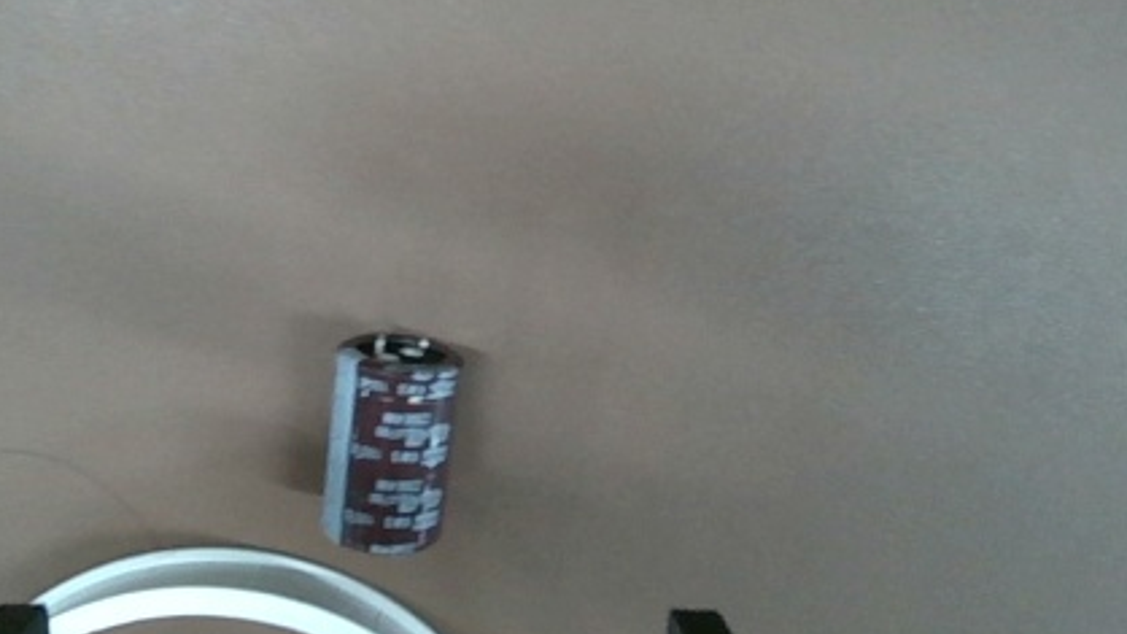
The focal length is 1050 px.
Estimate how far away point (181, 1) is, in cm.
24.7
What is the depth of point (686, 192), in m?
0.257
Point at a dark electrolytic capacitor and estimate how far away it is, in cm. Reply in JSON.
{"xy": [394, 392], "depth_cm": 23.7}
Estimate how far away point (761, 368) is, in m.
0.265
